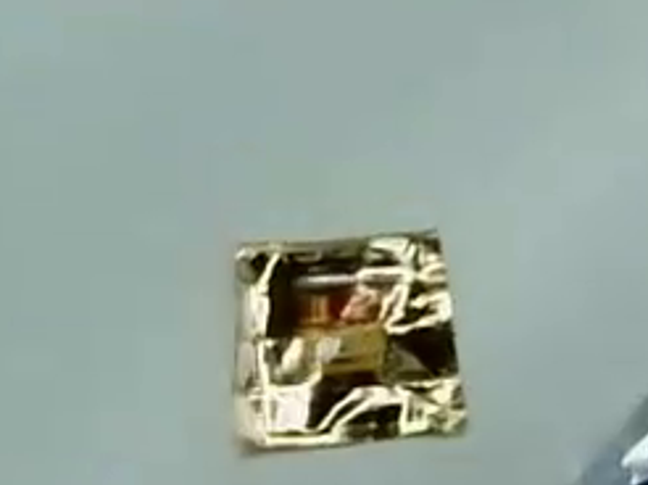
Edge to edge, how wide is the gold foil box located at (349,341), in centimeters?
6.3 cm.
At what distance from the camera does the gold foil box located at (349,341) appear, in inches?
6.3 in.
